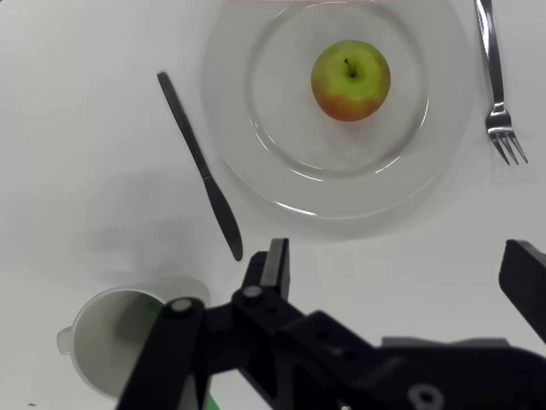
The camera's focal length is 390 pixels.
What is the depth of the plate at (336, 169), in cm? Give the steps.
True size ≈ 25.5 cm
Edges: (203, 109), (471, 109)
Size in pixels = 471 - 203 = 268 px
Distance = focal length × true size / size in pixels = 390 × 25.5 / 268 = 37.1 cm
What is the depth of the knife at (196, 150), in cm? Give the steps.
True size ≈ 20.3 cm
Edges: (162, 71), (242, 256)
Size in pixels = √((242 - 162)² + (256 - 71)²) = 202 px
Distance = focal length × true size / size in pixels = 390 × 20.3 / 202 = 39.2 cm
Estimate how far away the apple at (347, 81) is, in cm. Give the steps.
True size ≈ 6.5 cm
Edges: (317, 102), (384, 58)
Size in pixels = √((384 - 317)² + (102 - 58)²) = 80 px
Distance = focal length × true size / size in pixels = 390 × 6.5 / 80 = 31.7 cm
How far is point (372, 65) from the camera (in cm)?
31.5
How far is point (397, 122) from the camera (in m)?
0.380
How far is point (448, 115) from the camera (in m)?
0.373
